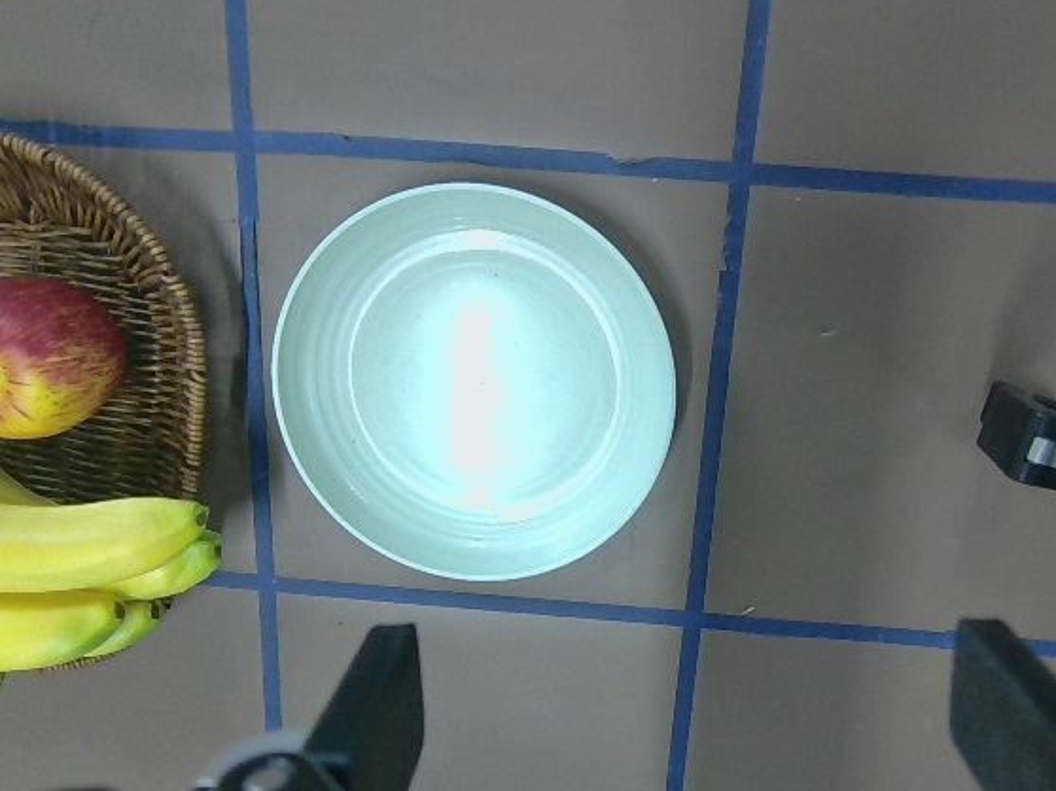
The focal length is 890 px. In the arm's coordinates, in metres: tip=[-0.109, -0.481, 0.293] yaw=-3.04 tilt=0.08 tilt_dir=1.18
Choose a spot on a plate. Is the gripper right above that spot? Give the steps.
Plate: pixel (477, 394)
Where the gripper would land: (677, 343)
Offset right in the image: about -0.100 m
Offset up in the image: about -0.024 m
Image right, in the arm's axes = (cos(yaw), sin(yaw)) = (cos(-3.04), sin(-3.04)) = (-0.995, -0.101)
Image up, in the arm's axes = (-sin(yaw), cos(yaw)) = (0.101, -0.995)
Move = offset right * image right + offset up * image up = -0.100 * (-0.995, -0.101) + (-0.024) * (0.101, -0.995) = (0.097, 0.034) m
Target = tip + move = (-0.109, -0.481) + (0.097, 0.034) = (-0.012, -0.447) m
Distance to move = sqrt(0.097^2 + 0.034^2) = 0.103 m
Lined up (within 0.02 m)? 0.103 >= 0.02, so no
